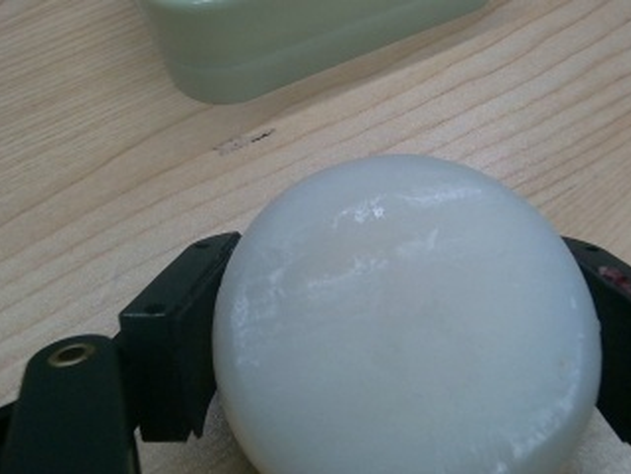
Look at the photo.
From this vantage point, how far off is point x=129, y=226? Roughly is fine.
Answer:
It's roughly 12 centimetres from the lens.
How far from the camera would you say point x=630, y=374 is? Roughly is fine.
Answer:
Depth: 7 centimetres.
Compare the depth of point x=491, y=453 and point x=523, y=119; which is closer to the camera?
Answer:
point x=491, y=453
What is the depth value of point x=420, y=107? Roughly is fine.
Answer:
Approximately 13 centimetres.
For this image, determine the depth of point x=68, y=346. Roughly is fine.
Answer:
I'd estimate 7 centimetres.
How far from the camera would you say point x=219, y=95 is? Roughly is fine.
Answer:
Approximately 13 centimetres.
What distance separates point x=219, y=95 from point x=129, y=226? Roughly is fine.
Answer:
My estimate is 5 centimetres.
